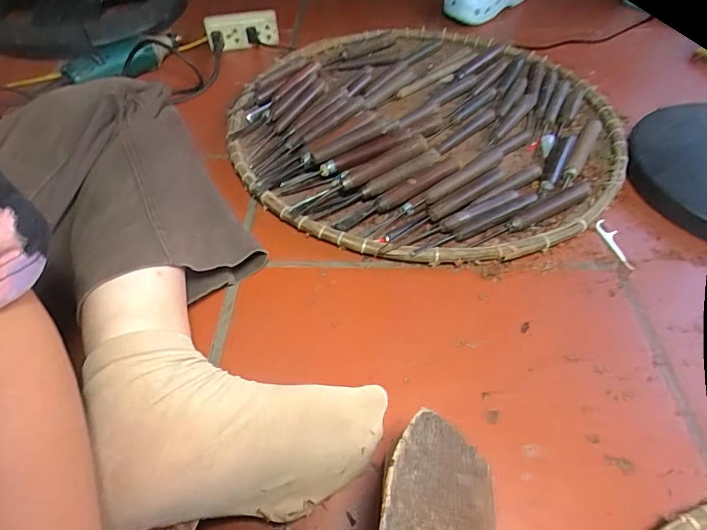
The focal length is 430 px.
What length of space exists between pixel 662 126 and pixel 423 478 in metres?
0.578

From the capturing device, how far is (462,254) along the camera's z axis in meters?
0.447

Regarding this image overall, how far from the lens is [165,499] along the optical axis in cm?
22.7

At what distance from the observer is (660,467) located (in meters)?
0.330

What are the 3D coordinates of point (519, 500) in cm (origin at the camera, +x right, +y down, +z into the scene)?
(12.4, 17.5, 31.8)

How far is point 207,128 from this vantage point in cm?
96.1

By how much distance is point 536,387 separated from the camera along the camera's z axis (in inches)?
14.79

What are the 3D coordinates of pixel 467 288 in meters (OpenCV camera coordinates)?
(0.118, 0.025, 0.440)

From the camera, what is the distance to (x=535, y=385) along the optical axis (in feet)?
1.235

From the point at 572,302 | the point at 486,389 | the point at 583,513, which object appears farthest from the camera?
the point at 572,302

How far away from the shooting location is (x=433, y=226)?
48.8cm

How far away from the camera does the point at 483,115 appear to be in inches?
24.56

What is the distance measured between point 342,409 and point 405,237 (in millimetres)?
222

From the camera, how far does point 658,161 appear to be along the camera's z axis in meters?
0.518

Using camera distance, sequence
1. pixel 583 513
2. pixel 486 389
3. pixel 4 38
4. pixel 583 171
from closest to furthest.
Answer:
1. pixel 583 513
2. pixel 486 389
3. pixel 583 171
4. pixel 4 38

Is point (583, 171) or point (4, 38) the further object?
point (4, 38)

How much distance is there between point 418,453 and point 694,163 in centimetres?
50.7

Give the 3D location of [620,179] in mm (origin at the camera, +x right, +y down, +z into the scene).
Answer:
(322, -103, 515)

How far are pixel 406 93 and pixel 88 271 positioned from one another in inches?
21.02

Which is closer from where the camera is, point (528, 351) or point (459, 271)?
point (528, 351)

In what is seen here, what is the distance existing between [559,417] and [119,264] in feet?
1.240

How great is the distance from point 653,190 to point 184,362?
545 mm

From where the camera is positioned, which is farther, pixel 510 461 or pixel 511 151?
pixel 511 151
